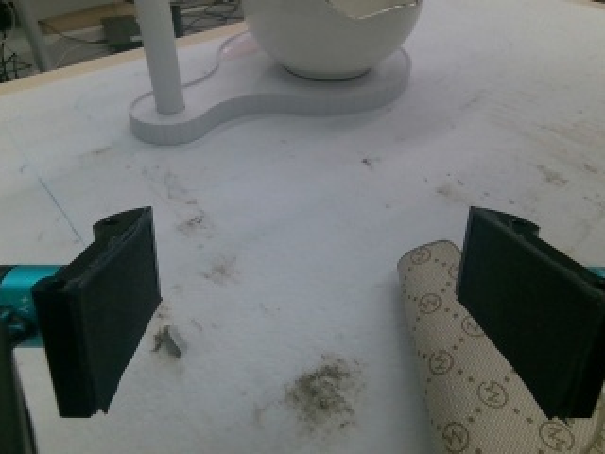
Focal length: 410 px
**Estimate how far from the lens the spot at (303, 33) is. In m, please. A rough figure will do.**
I'd estimate 0.28 metres.

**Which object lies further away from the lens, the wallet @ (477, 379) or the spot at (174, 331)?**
I think the spot at (174, 331).

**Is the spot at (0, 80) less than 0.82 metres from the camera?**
no

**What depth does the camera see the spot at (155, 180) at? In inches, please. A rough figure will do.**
It's roughly 10 inches from the lens.

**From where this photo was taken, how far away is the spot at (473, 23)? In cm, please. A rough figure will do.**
Around 51 centimetres.

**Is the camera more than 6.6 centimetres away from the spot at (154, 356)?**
yes

